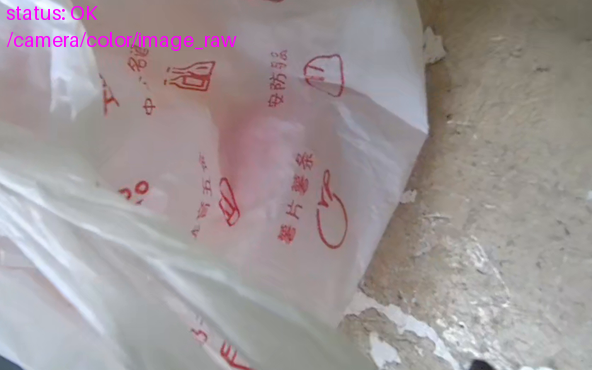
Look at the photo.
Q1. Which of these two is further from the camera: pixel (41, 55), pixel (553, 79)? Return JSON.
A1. {"estimate": "pixel (553, 79)"}

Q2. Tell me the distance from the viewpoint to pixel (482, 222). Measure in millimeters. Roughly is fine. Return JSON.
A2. {"estimate_mm": 197}

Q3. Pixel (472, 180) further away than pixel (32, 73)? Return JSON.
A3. {"estimate": true}

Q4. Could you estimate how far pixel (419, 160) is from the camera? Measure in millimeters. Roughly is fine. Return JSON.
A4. {"estimate_mm": 208}

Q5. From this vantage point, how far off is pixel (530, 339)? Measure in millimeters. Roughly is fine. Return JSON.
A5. {"estimate_mm": 193}

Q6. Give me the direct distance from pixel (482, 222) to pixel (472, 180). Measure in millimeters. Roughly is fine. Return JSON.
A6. {"estimate_mm": 15}

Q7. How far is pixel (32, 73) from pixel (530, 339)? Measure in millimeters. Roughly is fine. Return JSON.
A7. {"estimate_mm": 187}

